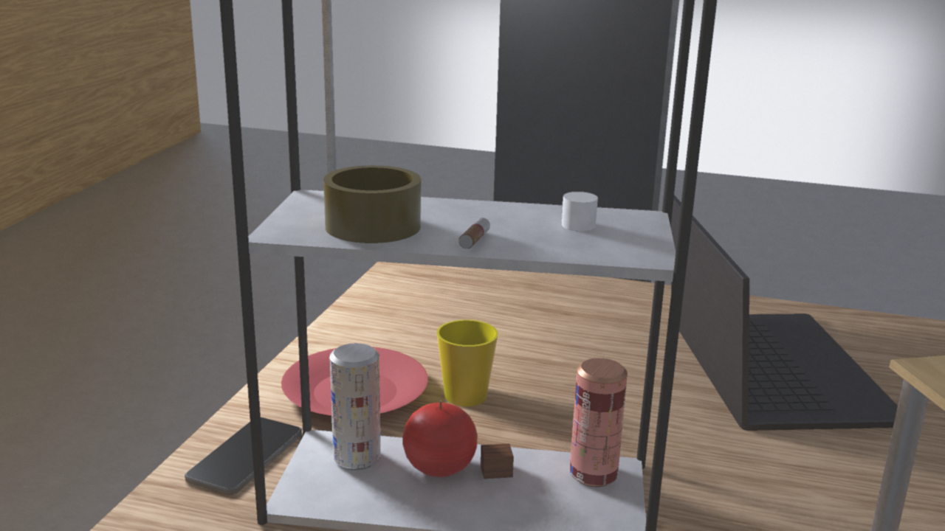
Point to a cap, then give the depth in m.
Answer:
[579,211], 0.906 m

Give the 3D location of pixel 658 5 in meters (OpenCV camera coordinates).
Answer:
(0.489, -0.683, 2.497)

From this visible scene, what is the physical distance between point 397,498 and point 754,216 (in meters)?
3.87

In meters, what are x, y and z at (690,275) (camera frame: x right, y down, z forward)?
(0.302, 0.014, 1.317)

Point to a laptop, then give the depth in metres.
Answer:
[780,355], 1.333 metres

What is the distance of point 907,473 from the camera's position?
0.73 m

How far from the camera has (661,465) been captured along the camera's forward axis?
35.13 inches

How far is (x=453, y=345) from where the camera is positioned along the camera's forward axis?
116.5 centimetres

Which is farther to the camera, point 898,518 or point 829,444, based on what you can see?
point 829,444

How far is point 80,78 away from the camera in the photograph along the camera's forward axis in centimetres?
459.5

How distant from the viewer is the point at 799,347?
4.458 feet

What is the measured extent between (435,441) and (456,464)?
0.120 ft

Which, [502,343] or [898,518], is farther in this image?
[502,343]

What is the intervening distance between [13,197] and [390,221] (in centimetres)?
387.1

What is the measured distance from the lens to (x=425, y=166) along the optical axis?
5.25 metres

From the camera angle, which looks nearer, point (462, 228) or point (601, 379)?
point (462, 228)

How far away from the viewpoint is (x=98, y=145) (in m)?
4.79

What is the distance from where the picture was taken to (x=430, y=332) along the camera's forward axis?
140.5 centimetres

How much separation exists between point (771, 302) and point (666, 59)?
1.18 metres
